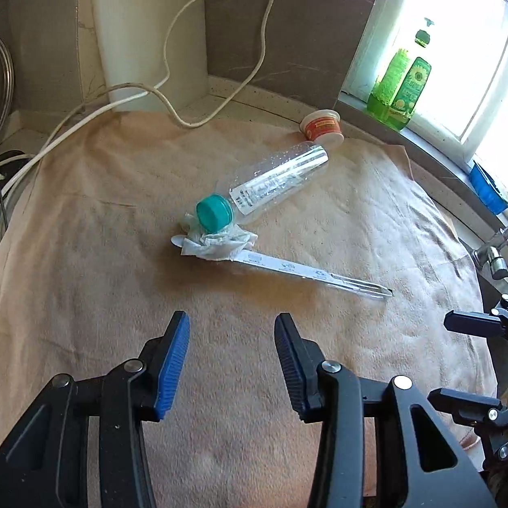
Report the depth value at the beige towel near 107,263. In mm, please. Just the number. 206
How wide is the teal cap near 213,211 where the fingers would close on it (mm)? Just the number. 33
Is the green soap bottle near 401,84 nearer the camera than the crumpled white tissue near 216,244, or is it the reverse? crumpled white tissue
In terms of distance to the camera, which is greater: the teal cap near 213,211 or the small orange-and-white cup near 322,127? small orange-and-white cup
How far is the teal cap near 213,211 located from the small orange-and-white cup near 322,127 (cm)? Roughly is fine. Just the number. 25
